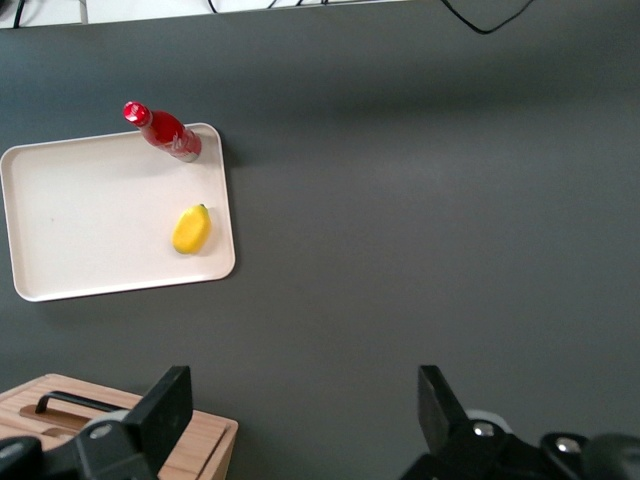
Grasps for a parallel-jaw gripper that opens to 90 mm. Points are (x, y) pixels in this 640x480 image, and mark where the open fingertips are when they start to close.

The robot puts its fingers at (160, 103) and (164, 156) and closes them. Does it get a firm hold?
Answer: No

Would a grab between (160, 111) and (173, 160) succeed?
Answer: No

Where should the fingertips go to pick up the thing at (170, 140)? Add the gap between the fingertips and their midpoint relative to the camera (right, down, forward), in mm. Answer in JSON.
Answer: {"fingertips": [[139, 97], [147, 146]], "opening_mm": 69, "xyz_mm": [-248, -163, 525]}

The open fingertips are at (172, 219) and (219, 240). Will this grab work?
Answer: Yes

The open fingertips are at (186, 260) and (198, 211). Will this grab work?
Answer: No

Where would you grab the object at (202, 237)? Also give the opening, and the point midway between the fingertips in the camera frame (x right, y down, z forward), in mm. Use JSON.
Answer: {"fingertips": [[188, 206], [202, 255]], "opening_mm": 87, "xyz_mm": [-217, -16, 647]}

